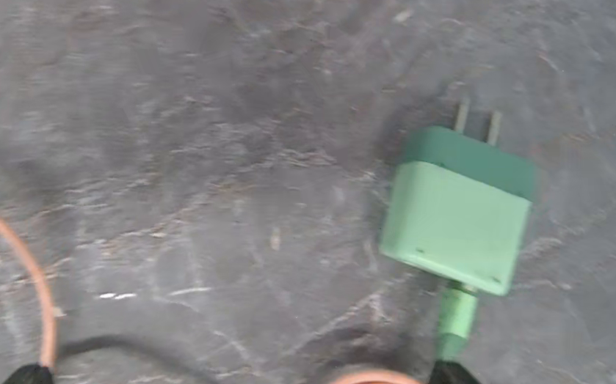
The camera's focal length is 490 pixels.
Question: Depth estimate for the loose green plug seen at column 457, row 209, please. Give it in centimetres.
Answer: 18.0 centimetres

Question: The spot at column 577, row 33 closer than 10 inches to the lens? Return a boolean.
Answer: true

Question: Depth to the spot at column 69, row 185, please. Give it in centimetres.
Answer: 18.0 centimetres

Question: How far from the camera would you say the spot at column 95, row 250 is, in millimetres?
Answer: 182 millimetres

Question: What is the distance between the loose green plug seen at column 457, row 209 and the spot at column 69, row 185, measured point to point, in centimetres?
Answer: 14.2 centimetres

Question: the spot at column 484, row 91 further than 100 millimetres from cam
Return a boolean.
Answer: true

